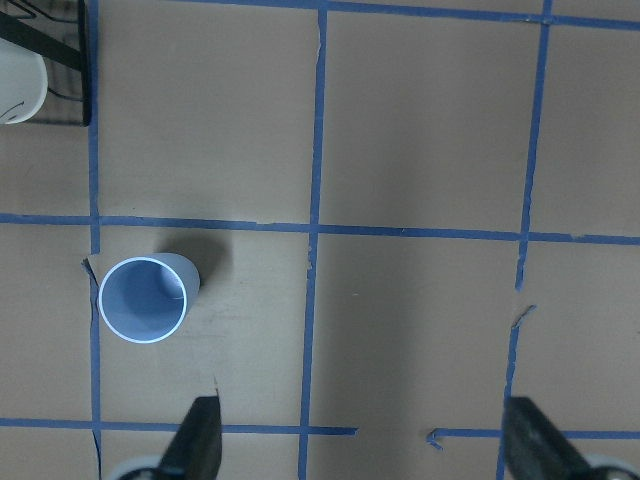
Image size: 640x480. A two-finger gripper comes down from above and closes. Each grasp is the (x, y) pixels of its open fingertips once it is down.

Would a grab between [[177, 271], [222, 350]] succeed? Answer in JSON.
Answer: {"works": false, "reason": "finger_hits_object"}

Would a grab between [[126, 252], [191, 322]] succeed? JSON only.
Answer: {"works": true}

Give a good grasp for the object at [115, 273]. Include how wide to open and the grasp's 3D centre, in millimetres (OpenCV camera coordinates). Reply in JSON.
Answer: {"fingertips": [[122, 256], [179, 331]], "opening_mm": 90, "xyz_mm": [-166, 53, 444]}

